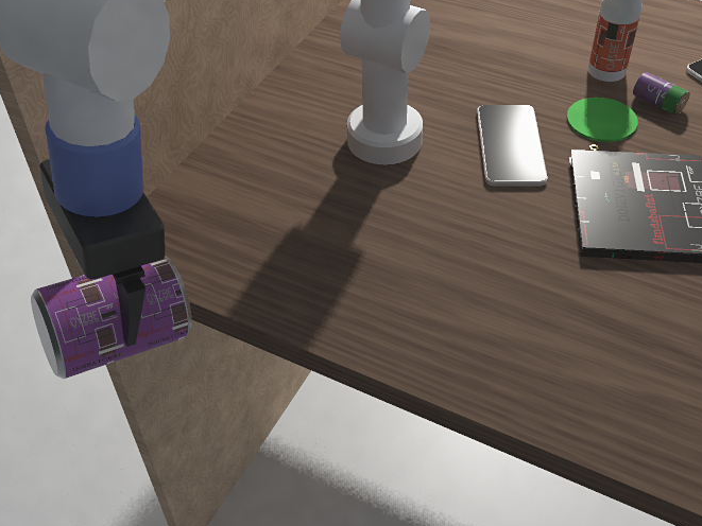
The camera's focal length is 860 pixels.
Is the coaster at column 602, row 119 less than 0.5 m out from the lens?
no
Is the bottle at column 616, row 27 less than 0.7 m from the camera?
no
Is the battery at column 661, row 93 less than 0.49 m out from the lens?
no
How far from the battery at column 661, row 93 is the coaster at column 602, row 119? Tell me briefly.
Just about 0.080 m.
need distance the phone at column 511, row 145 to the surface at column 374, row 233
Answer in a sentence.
They're about 0.221 m apart.
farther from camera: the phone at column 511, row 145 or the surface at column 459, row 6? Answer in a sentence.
The surface at column 459, row 6 is deeper.
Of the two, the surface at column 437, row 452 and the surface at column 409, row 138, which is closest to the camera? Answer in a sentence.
The surface at column 409, row 138 sits closer.
